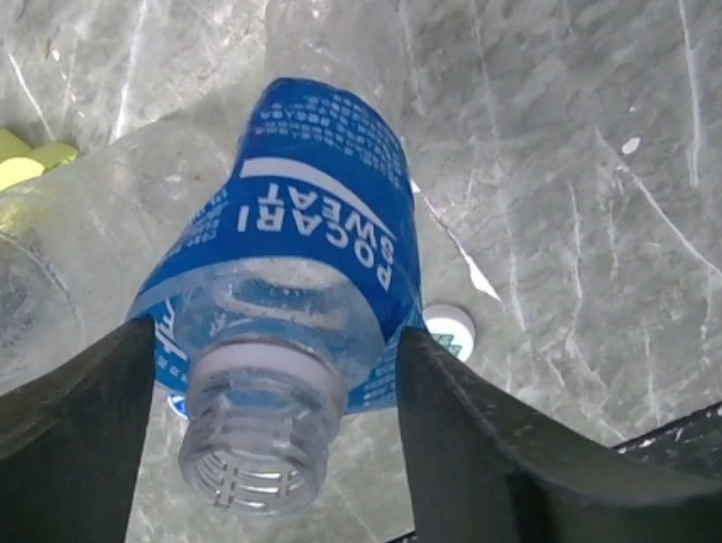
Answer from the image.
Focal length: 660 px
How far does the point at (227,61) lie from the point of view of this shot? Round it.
Close to 29 centimetres.
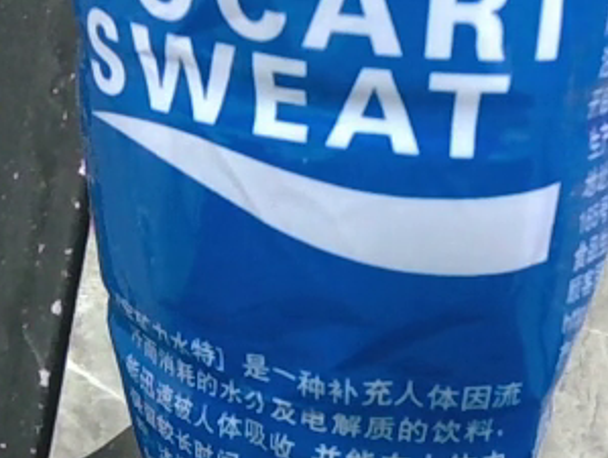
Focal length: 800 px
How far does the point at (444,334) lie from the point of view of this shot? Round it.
Close to 6 centimetres.
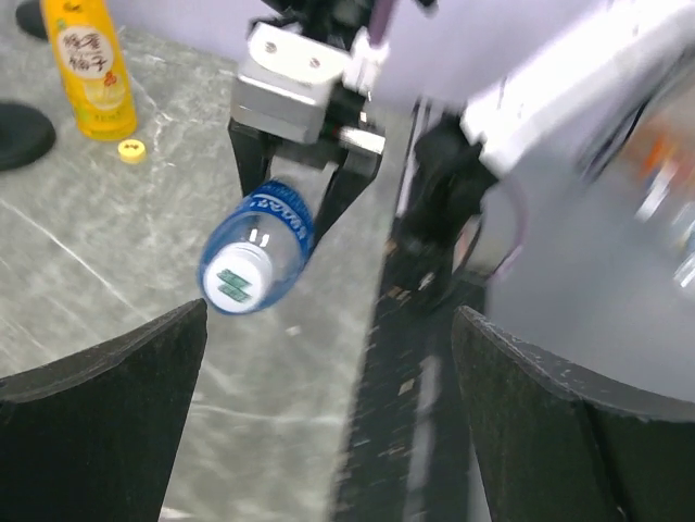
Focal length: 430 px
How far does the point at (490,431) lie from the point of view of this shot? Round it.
Close to 11 centimetres.
